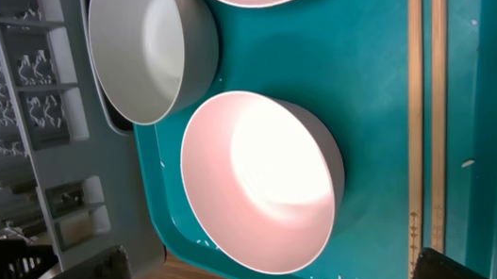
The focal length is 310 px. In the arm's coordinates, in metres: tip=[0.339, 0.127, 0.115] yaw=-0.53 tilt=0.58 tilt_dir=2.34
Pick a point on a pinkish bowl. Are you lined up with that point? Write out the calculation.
Pinkish bowl: pixel (257, 180)
Where the gripper would land: (373, 163)
Offset right in the picture ≈ -0.087 m
Offset up in the picture ≈ -0.029 m
Picture right, in the arm's axes = (cos(yaw), sin(yaw)) = (cos(-0.53), sin(-0.53)) = (0.863, -0.506)
Picture up, in the arm's axes = (-sin(yaw), cos(yaw)) = (0.506, 0.863)
Move = offset right × picture right + offset up × picture up = -0.087 × (0.863, -0.506) + (-0.029) × (0.506, 0.863) = (-0.090, 0.019) m
New position = tip + move = (0.339, 0.127) + (-0.090, 0.019) = (0.249, 0.146) m
Distance to move = √((-0.090)² + 0.019²) = 0.092 m
Lined up (within 0.02 m)? 0.092 ≥ 0.02, so no
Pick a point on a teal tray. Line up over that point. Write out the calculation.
Teal tray: pixel (376, 48)
Where the gripper would land: (373, 163)
Offset right in the picture ≈ -0.005 m
Offset up in the picture ≈ 0.069 m
Picture right, in the arm's axes = (cos(yaw), sin(yaw)) = (cos(-0.53), sin(-0.53)) = (0.863, -0.506)
Picture up, in the arm's axes = (-sin(yaw), cos(yaw)) = (0.506, 0.863)
Move = offset right × picture right + offset up × picture up = -0.005 × (0.863, -0.506) + 0.069 × (0.506, 0.863) = (0.031, 0.062) m
New position = tip + move = (0.339, 0.127) + (0.031, 0.062) = (0.370, 0.189) m
Distance to move = √(0.031² + 0.062²) = 0.069 m
Lined up already (within 0.02 m)? 0.069 ≥ 0.02, so no
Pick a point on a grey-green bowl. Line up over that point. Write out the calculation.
Grey-green bowl: pixel (145, 44)
Where the gripper would land: (373, 163)
Offset right in the picture ≈ -0.209 m
Offset up in the picture ≈ 0.076 m
Picture right, in the arm's axes = (cos(yaw), sin(yaw)) = (cos(-0.53), sin(-0.53)) = (0.863, -0.506)
Picture up, in the arm's axes = (-sin(yaw), cos(yaw)) = (0.506, 0.863)
Move = offset right × picture right + offset up × picture up = -0.209 × (0.863, -0.506) + 0.076 × (0.506, 0.863) = (-0.142, 0.171) m
New position = tip + move = (0.339, 0.127) + (-0.142, 0.171) = (0.197, 0.298) m
Distance to move = √((-0.142)² + 0.171²) = 0.222 m
Lined up already (within 0.02 m)? 0.222 ≥ 0.02, so no
